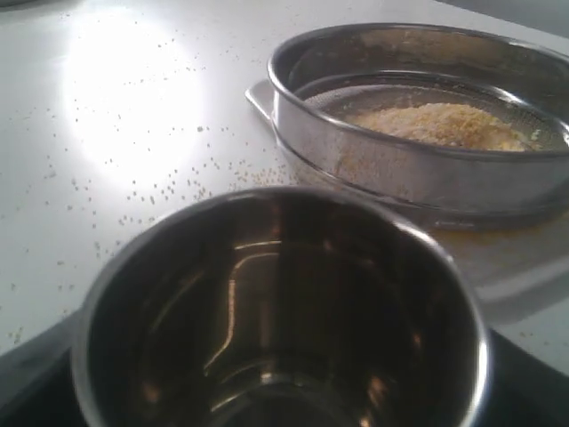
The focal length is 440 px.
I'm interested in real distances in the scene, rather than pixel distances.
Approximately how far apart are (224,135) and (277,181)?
0.241ft

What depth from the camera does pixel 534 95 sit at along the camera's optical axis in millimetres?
339

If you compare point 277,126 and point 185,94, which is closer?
point 277,126

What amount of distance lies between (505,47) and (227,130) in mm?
230

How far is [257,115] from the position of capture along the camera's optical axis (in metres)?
0.36

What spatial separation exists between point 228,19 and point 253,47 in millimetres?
123

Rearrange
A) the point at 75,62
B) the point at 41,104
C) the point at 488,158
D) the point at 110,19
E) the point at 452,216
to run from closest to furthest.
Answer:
the point at 488,158
the point at 452,216
the point at 41,104
the point at 75,62
the point at 110,19

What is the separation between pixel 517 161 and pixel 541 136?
0.13 meters

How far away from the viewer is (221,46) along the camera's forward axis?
50.1 centimetres

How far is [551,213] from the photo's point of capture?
0.23 meters

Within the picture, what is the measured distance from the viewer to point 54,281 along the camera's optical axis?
219 millimetres

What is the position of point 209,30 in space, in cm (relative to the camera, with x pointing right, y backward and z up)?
(-9.3, -55.2, 20.7)

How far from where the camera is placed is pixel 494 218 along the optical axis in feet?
0.73

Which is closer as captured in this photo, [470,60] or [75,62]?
[470,60]

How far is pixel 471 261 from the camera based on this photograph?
0.702ft

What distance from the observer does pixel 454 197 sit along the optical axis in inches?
8.37

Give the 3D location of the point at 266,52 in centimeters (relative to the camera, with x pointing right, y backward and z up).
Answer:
(-1.9, -48.5, 15.9)

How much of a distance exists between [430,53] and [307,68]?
115 mm

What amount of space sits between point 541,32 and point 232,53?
1.190 ft

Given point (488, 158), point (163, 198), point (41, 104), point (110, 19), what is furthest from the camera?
point (110, 19)

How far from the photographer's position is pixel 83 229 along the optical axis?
9.87 inches

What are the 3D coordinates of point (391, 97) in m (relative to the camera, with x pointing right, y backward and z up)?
(0.093, -0.378, 0.085)

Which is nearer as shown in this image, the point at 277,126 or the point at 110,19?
the point at 277,126
